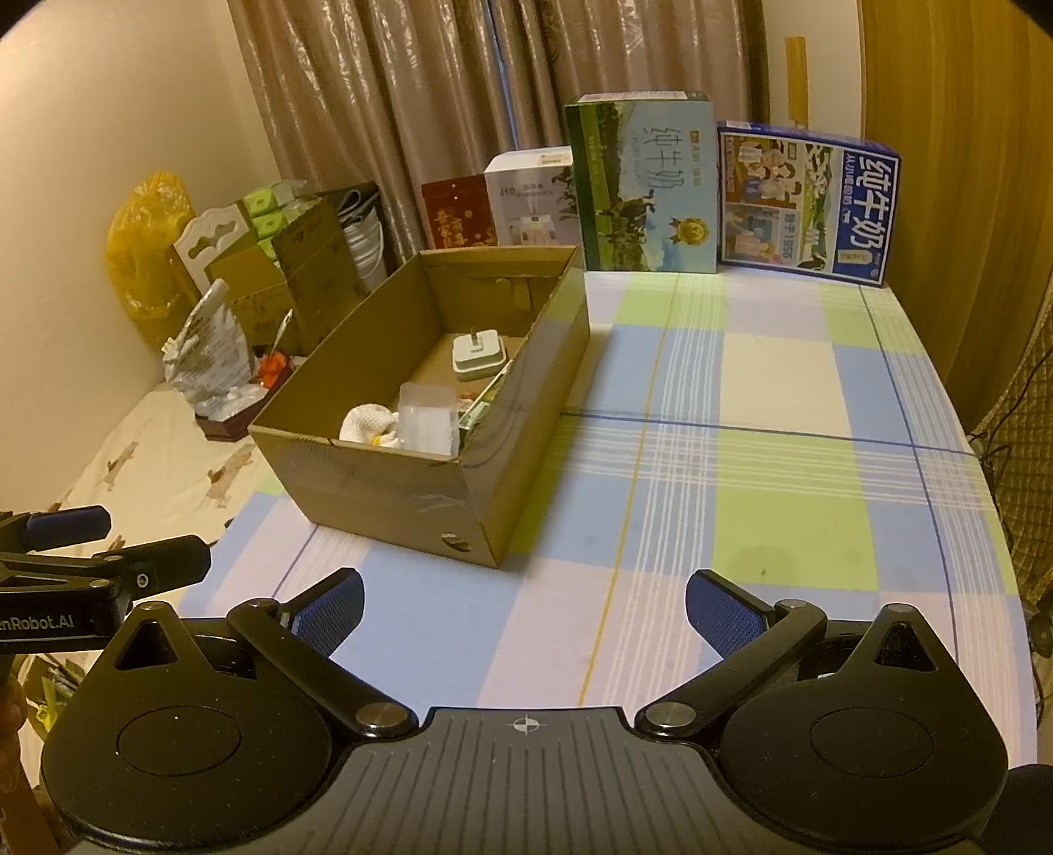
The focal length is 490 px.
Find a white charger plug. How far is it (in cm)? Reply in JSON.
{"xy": [480, 351], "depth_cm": 57.6}
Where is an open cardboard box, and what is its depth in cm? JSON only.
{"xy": [401, 483], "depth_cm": 34.8}
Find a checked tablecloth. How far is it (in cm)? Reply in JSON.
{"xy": [724, 460], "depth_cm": 44.3}
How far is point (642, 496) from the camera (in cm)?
43.2
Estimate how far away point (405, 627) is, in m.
0.37
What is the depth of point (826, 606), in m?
0.32
